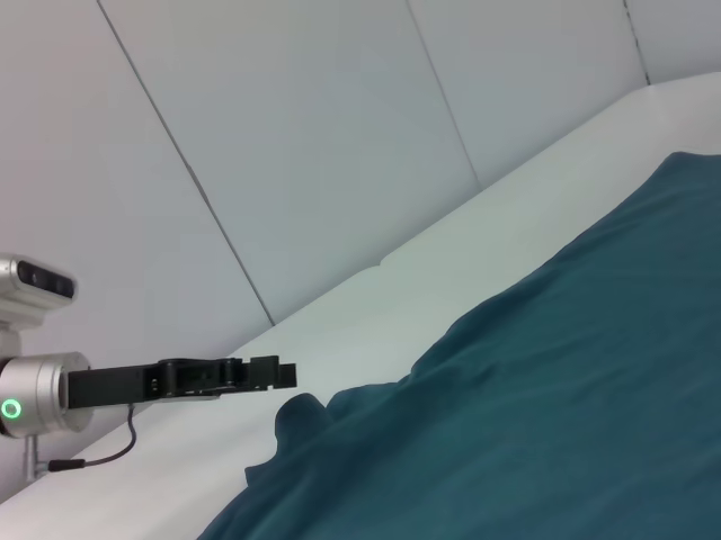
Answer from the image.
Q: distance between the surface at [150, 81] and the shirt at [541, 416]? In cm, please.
Approximately 60.9 cm.
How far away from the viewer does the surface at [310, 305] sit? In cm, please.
Its depth is about 90.0 cm.
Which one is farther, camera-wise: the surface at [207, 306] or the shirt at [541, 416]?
The farther one is the surface at [207, 306].
